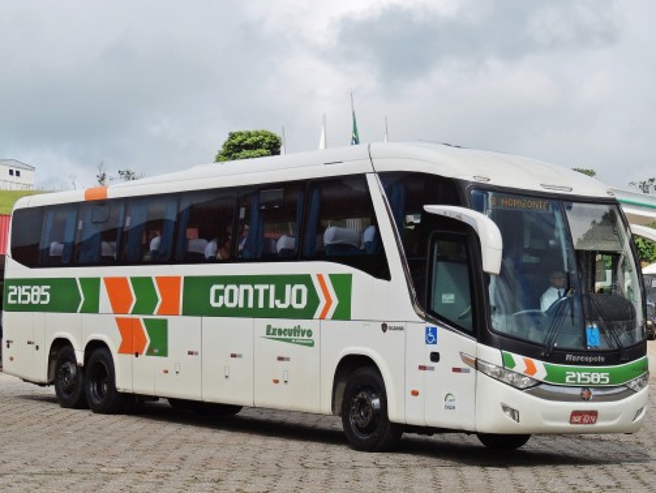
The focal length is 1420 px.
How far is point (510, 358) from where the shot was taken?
48.6 feet

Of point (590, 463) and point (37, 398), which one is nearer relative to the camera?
point (590, 463)

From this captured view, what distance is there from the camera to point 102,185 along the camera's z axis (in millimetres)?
22602

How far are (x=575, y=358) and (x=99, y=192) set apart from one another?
396 inches

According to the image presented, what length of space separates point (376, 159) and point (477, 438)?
4.25 metres

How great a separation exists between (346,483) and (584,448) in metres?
5.64

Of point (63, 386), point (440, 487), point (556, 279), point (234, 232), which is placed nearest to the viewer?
point (440, 487)

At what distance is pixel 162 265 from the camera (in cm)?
2067

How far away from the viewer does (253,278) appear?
18.6 metres

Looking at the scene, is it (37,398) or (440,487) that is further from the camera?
(37,398)

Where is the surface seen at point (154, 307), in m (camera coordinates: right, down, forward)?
(-2.54, 0.89, 20.82)

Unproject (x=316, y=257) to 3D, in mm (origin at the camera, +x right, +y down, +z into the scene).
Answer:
(-143, 136, 17375)

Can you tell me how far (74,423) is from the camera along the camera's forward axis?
20.5m

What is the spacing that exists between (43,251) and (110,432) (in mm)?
5859

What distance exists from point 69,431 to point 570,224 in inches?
294

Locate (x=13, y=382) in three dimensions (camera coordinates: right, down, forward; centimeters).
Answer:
(-735, 319, 3327)

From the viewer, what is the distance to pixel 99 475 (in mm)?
13390

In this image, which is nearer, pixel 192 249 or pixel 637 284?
pixel 637 284

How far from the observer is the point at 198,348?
19814 mm

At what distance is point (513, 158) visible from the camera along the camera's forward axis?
16651mm

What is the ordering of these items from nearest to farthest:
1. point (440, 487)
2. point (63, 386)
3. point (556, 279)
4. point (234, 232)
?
point (440, 487) → point (556, 279) → point (234, 232) → point (63, 386)

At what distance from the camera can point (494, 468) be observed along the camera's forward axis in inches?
582

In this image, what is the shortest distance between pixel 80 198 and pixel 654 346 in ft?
89.2
